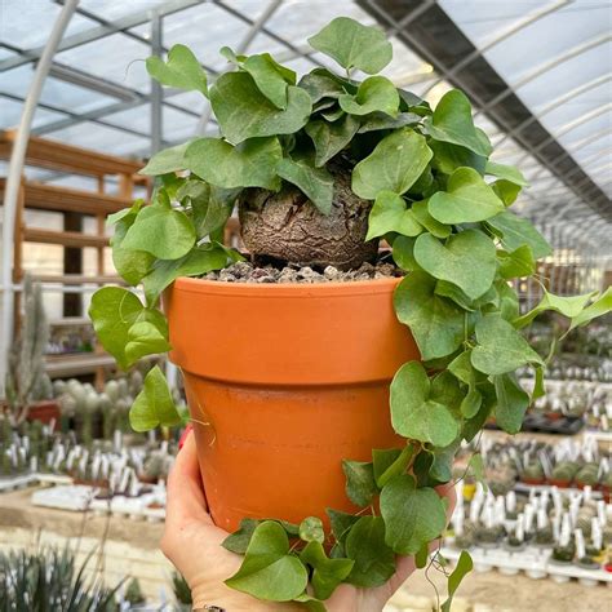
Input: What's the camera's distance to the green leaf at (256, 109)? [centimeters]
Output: Around 67 centimeters.
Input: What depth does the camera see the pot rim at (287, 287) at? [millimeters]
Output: Close to 635 millimeters.
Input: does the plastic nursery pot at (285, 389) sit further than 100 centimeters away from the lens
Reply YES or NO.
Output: NO
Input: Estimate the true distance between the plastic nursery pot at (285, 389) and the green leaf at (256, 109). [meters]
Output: approx 0.15 meters
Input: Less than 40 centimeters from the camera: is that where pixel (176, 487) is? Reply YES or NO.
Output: NO
